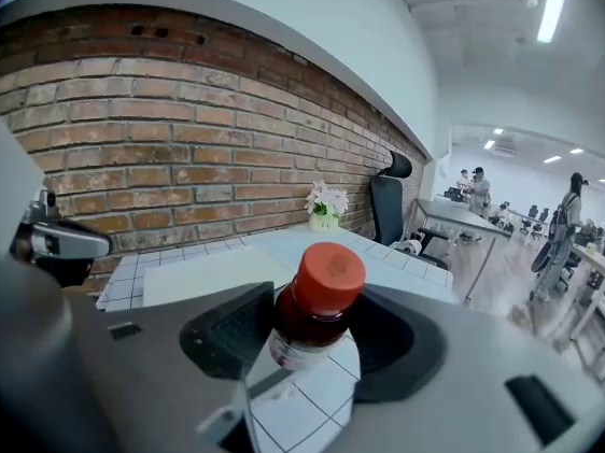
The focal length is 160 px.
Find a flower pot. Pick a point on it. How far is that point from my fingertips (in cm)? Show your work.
Where the fingertips would meet: at (298, 282), depth ≈ 10.7 cm
Flower pot: at (321, 224), depth ≈ 65.2 cm
Ahead = object depth − fingertip depth = 65.2 − 10.7 = 54.5 cm
Right of the fingertips ≈ 6.0 cm
Down from the fingertips ≈ 2.3 cm
Total distance = √(ahead² + right² + down²) = √(54.5² + 6.0² + 2.3²) = 54.9 cm
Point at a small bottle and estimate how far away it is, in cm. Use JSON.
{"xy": [311, 308], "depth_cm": 8.2}
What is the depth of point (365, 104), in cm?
86.8
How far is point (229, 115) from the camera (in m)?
0.436
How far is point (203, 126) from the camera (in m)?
0.396
